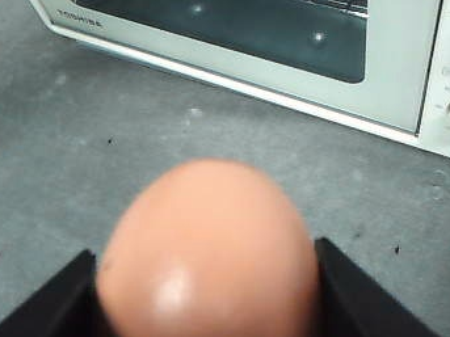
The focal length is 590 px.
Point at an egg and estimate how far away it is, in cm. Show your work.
Position in the image: (207, 281)
Edges: (97, 298), (318, 298)
Apparent size = 318 - 97 = 221 px
Actual size ~ 3.8 cm
Depth = focal length * actual size / apparent size = 590 * 3.8 / 221 = 10.1 cm
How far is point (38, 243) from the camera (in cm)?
41.2
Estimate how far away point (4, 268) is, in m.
0.41
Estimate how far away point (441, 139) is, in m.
0.35
